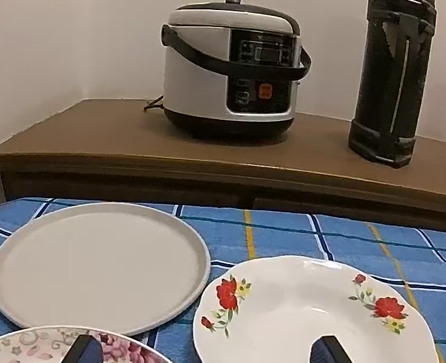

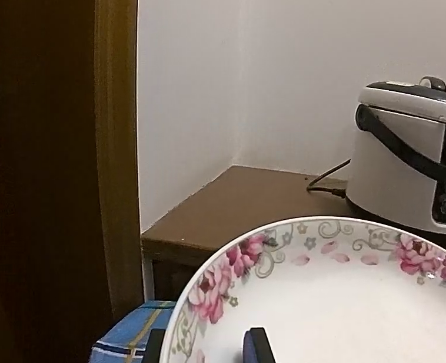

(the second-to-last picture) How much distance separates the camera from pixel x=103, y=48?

0.755 meters

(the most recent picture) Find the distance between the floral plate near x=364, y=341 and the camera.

0.136 meters

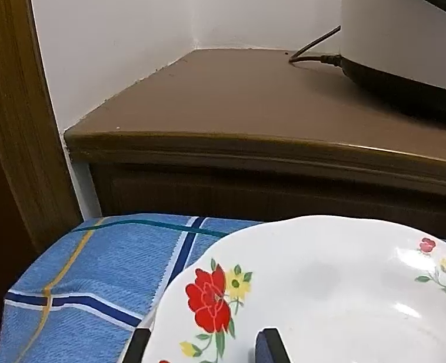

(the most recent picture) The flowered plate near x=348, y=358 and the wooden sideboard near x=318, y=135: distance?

0.170 meters

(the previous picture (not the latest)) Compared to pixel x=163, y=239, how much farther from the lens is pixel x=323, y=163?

0.314 meters

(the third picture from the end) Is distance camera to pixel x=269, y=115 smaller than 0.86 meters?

yes

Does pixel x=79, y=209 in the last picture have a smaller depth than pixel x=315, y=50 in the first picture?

yes

